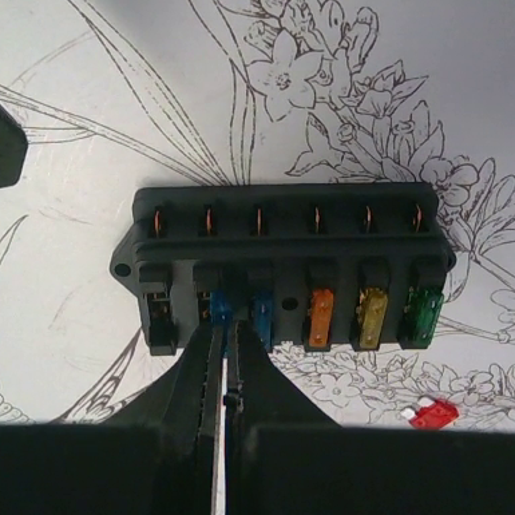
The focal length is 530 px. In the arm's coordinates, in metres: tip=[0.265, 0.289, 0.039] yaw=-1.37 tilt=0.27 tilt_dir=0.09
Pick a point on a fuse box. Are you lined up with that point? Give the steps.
Fuse box: at (325, 264)
Where the gripper would land: (210, 307)
Gap right in the image ≈ 0.033 m
Gap up in the image ≈ 0.015 m
Image right, in the arm's axes = (cos(yaw), sin(yaw)) = (cos(-1.37), sin(-1.37)) = (0.199, -0.980)
Image up, in the arm's axes = (-sin(yaw), cos(yaw)) = (0.980, 0.199)
Move = gap right × image right + gap up × image up = 0.033 × (0.199, -0.980) + 0.015 × (0.980, 0.199) = (0.021, -0.029) m
Goal = tip + move = (0.265, 0.289) + (0.021, -0.029) = (0.286, 0.260) m
Distance to move = √(0.021² + (-0.029)²) = 0.036 m
Lined up (within 0.02 m)? 0.036 ≥ 0.02, so no
